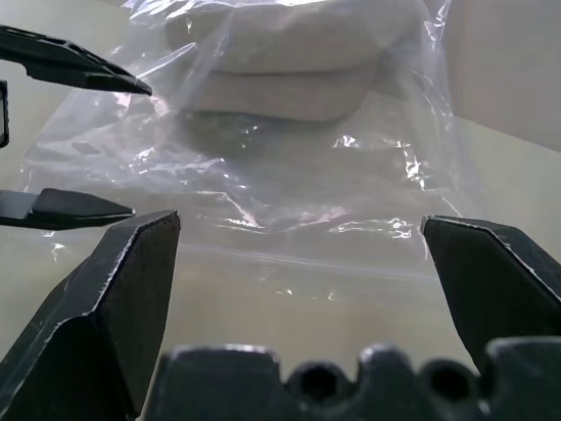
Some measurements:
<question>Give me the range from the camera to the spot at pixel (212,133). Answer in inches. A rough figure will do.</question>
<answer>10 in</answer>
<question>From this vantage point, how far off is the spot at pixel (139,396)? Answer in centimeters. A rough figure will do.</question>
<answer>7 cm</answer>
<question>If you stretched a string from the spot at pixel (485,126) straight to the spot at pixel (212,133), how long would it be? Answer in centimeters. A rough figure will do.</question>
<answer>16 cm</answer>
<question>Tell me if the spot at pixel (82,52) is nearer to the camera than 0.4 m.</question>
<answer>Yes</answer>
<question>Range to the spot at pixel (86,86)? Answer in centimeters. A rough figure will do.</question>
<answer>19 cm</answer>
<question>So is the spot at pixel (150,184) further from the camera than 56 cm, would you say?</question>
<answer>No</answer>
